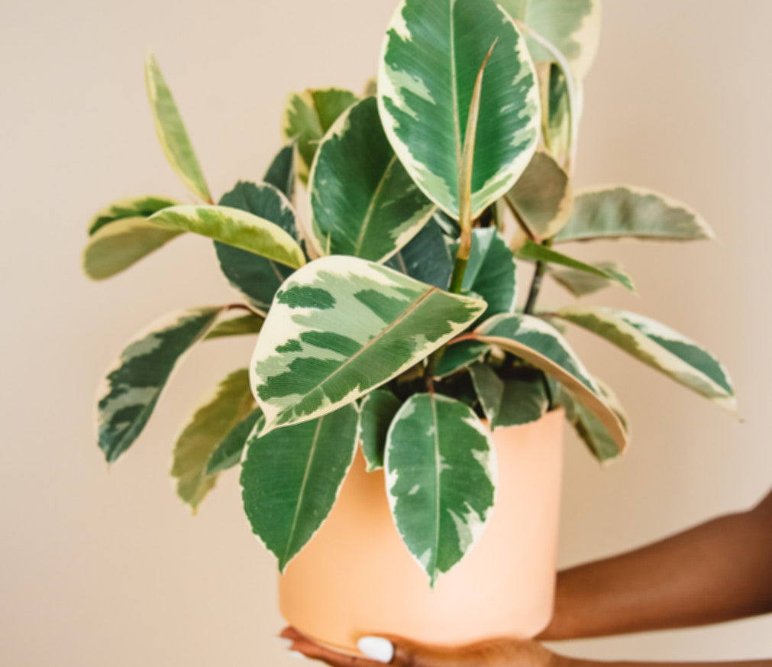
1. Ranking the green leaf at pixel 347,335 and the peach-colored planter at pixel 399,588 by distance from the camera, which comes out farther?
The peach-colored planter is further.
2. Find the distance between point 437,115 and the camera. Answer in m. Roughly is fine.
Around 0.70 m.
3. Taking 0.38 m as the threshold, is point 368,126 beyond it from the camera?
Yes.
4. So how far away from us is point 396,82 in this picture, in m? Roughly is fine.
Looks like 0.68 m.
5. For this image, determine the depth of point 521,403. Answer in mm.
Point 521,403 sits about 823 mm away.
